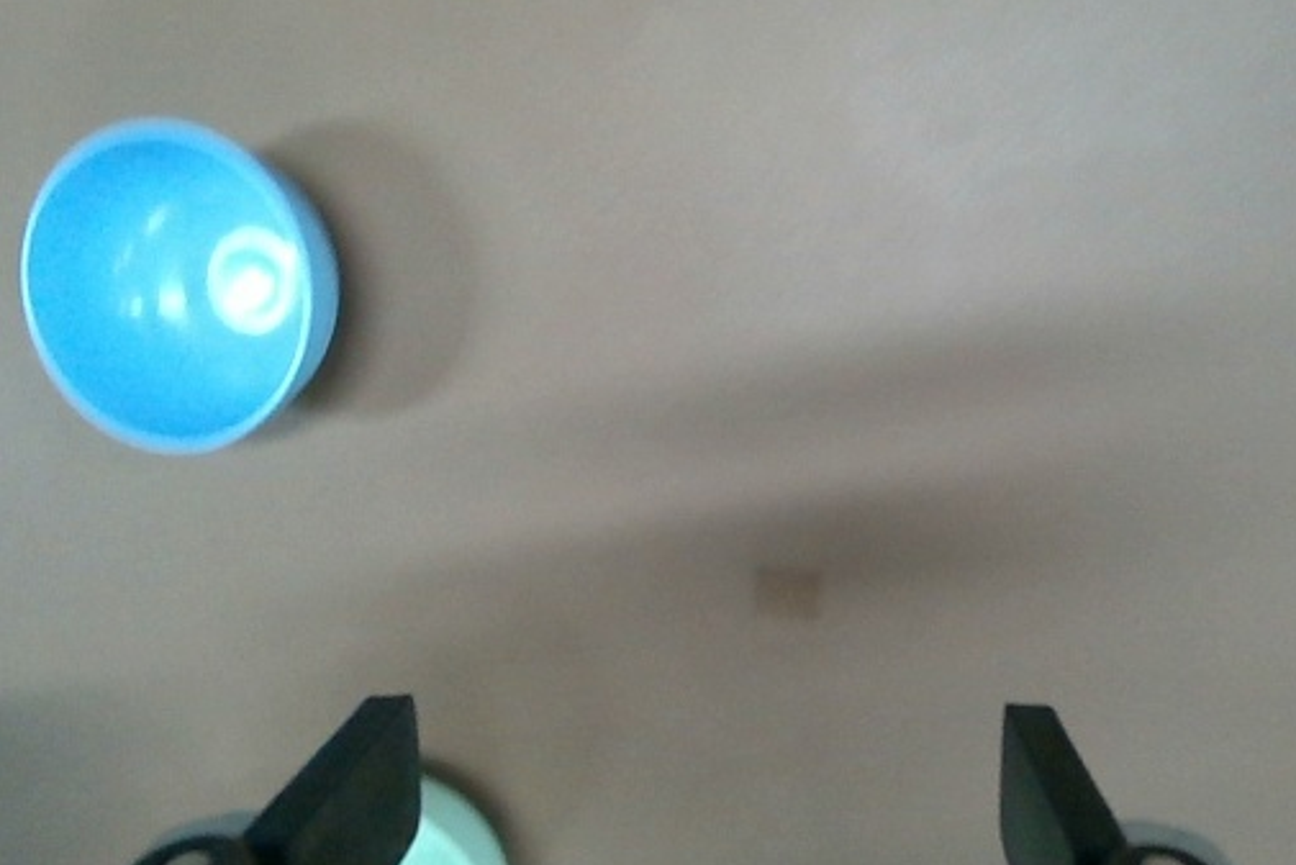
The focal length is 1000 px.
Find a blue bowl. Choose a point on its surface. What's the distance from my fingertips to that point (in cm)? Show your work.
Where the fingertips would meet: pixel (718, 722), depth ≈ 16.4 cm
Blue bowl: pixel (175, 260), depth ≈ 43.8 cm
Forward = object depth - fingertip depth = 43.8 - 16.4 = 27.4 cm
Right of the fingertips ≈ -26.0 cm
Down from the fingertips ≈ -10.4 cm
Straight-line distance = sqrt(forward^2 + right^2 + down^2) = sqrt(27.4^2 + (-26.0)^2 + (-10.4)^2) = 39.2 cm
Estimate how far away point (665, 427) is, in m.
0.443
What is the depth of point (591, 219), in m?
0.435
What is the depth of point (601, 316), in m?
0.440
